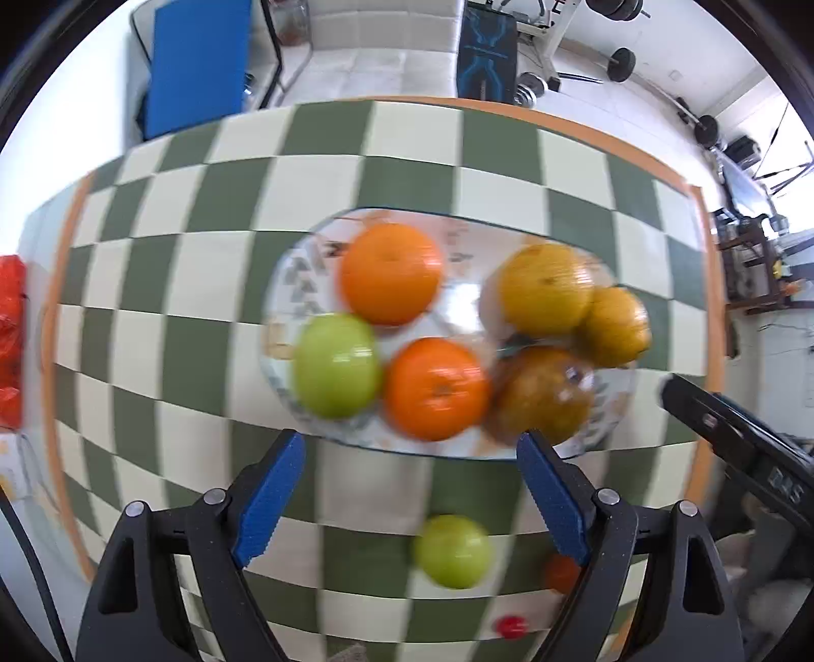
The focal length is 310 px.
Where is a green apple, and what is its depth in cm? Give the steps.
Location: (337, 364)
Endpoints: (336, 312), (336, 419)
Size in the image = 419 - 312 = 107 px
Physical size: about 5.9 cm
Depth = focal length * physical size / size in the image = 310 * 5.9 / 107 = 17.1 cm
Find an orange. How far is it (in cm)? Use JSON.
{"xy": [390, 273], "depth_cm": 16.4}
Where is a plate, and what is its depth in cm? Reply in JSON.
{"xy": [458, 301], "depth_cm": 21.6}
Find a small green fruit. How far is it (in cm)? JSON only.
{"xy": [453, 551], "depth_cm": 17.1}
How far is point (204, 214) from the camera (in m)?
0.216
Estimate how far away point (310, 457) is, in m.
0.213
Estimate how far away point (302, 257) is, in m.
0.195
